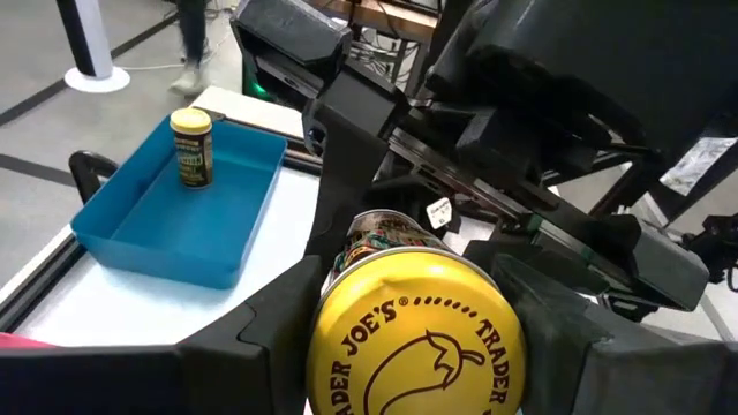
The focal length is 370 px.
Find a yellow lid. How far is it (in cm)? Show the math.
Location: (190, 120)
Endpoints: (171, 121), (210, 121)
Size in pixels = 210 - 171 = 39 px
Physical size: about 4.8 cm
Depth = focal length * physical size / size in pixels = 370 * 4.8 / 39 = 45.5 cm
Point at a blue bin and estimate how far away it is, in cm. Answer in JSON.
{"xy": [162, 219], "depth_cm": 50.6}
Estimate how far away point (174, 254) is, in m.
0.40
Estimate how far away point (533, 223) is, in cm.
14.0
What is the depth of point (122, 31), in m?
2.51
